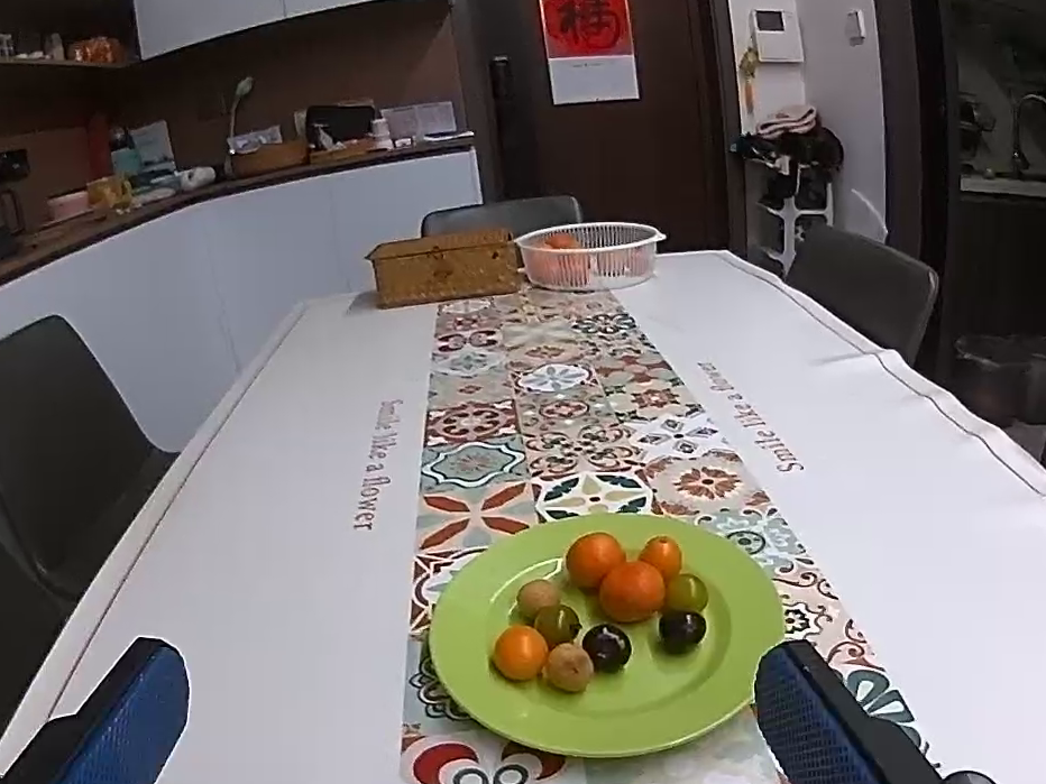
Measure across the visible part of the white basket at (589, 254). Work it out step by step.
True size ≈ 24.2 cm
Opposite edges: (519, 256), (655, 256)
Size in pixels = 655 - 519 = 136 px
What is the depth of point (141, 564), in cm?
56.4
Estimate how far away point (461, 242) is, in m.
1.18
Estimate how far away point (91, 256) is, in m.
1.34
